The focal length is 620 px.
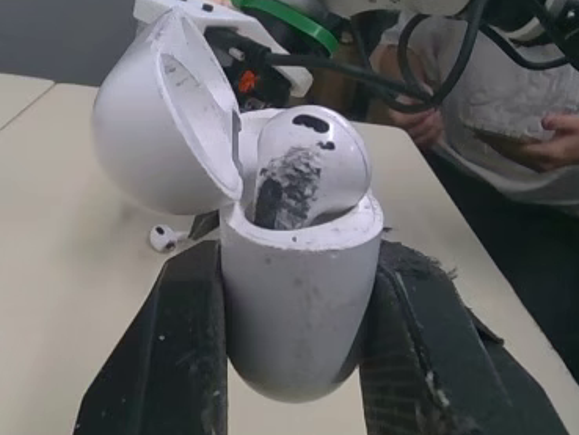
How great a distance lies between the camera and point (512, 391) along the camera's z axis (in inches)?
2.56

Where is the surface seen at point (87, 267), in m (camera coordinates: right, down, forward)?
(-0.112, 0.028, 0.335)

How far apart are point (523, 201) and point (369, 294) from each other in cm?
95.6

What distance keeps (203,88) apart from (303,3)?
282 mm

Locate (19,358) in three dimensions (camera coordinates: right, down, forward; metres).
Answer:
(-0.119, 0.063, 0.264)

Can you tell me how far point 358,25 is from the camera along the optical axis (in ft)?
1.187

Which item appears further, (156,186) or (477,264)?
(477,264)

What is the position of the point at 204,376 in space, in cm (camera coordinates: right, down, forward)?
(-0.9, 1.6, 6.3)

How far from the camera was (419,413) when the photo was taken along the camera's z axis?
66 millimetres

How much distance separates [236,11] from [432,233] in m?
0.224

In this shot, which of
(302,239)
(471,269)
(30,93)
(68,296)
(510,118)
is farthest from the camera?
(510,118)

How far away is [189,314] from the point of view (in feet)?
0.226

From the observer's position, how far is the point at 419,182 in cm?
59.4

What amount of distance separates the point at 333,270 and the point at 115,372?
0.088 ft

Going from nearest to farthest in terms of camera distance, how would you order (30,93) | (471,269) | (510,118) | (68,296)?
1. (68,296)
2. (471,269)
3. (30,93)
4. (510,118)

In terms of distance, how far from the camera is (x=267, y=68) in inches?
13.33

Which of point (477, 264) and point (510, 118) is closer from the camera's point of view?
point (477, 264)

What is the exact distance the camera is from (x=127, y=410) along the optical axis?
0.061 m

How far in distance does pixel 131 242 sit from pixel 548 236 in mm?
772

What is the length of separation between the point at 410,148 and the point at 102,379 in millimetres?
761

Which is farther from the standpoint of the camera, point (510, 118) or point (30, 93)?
point (510, 118)

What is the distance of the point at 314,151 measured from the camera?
7.4cm

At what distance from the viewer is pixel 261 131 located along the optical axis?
7.7cm
